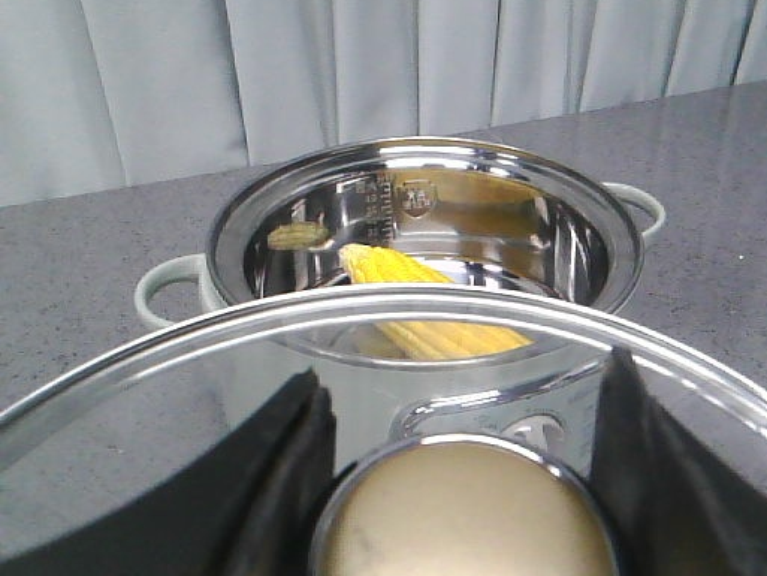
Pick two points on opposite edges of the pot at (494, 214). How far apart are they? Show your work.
Real size ≈ 26.3 cm
Edges: (210, 235), (664, 218)
Apparent size = √((664 - 210)² + (235 - 218)²) = 454 px
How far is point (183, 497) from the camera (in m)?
0.08
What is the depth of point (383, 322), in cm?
19.7
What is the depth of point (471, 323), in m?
0.20
